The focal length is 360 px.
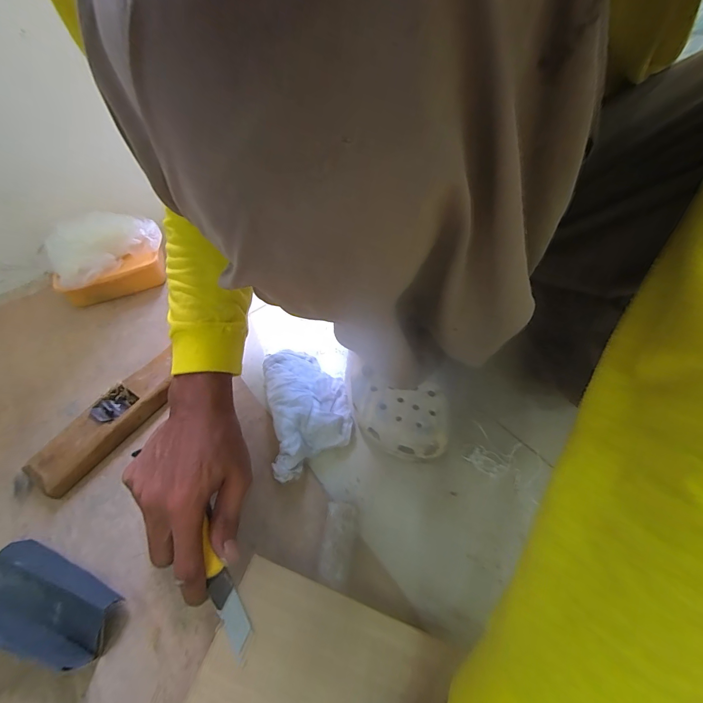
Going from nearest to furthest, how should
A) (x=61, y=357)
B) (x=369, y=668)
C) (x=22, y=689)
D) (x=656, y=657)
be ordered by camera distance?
1. (x=656, y=657)
2. (x=369, y=668)
3. (x=22, y=689)
4. (x=61, y=357)

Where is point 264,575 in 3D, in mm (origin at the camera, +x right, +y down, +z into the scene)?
(-73, 188, 306)

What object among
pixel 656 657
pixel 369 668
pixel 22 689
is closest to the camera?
pixel 656 657

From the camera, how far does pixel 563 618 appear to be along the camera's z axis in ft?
0.539

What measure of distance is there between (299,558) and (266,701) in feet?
0.351

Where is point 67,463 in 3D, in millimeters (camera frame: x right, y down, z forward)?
(-306, 121, 393)

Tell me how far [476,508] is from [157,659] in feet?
1.066

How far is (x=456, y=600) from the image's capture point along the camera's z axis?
348 millimetres

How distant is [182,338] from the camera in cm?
34.7

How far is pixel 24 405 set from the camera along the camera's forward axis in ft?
1.549

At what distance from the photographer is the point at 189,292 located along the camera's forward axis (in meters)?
0.352

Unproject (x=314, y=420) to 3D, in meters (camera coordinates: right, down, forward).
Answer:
(-0.041, 0.078, 0.411)

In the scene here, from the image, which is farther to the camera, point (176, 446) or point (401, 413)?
point (401, 413)

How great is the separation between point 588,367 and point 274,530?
373 millimetres

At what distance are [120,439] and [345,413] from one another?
0.874 feet

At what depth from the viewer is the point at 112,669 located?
1.013ft

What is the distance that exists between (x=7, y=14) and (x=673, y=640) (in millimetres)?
919

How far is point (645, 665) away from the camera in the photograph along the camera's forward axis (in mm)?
142

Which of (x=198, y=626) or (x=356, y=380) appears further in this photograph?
(x=356, y=380)

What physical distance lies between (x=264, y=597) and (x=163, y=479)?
127 millimetres

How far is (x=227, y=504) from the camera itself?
0.311 metres

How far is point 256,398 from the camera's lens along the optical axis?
0.472 meters

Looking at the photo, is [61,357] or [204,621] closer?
[204,621]
